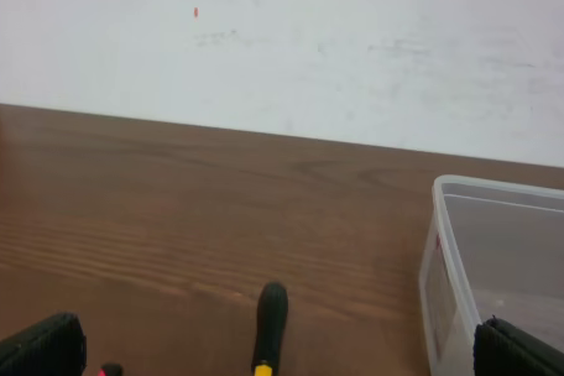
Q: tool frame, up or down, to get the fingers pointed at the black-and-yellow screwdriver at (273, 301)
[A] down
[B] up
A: [A]
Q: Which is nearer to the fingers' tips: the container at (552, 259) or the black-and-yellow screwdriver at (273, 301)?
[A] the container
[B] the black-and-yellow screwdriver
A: [B]
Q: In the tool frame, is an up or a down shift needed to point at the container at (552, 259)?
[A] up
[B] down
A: [B]
